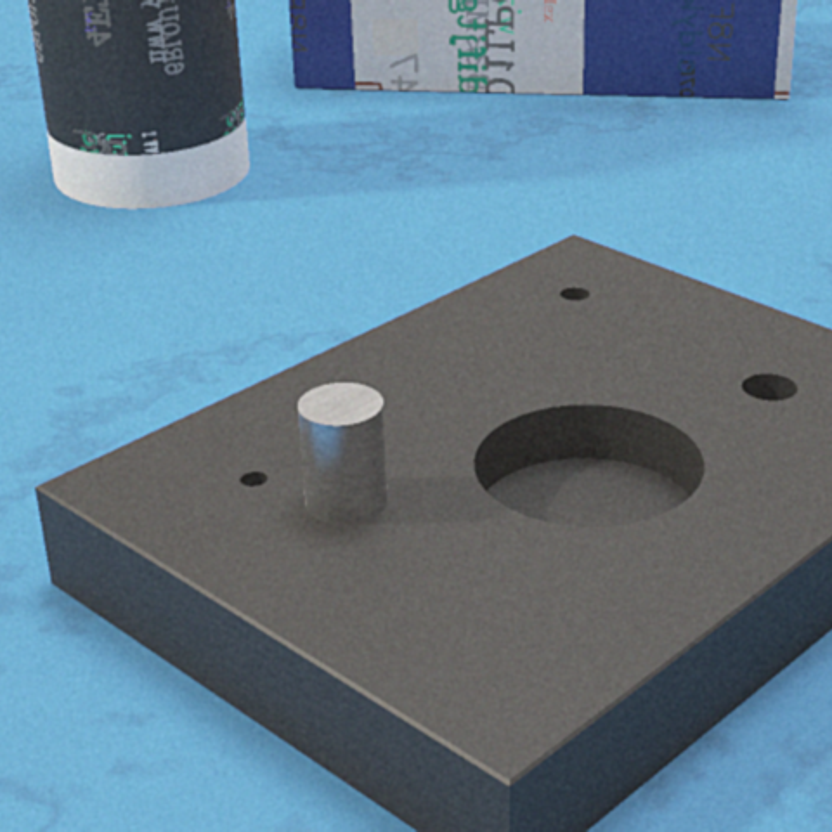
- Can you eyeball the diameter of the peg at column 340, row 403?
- 14 mm
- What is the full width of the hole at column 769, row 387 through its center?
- 11 mm
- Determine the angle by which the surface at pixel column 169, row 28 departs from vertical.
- 0 deg
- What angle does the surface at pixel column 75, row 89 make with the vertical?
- 0 deg
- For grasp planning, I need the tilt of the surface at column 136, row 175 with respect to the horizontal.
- 90 deg
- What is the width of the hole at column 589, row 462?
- 42 mm
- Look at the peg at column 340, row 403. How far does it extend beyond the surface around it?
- 20 mm
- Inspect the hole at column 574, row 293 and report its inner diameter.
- 7 mm
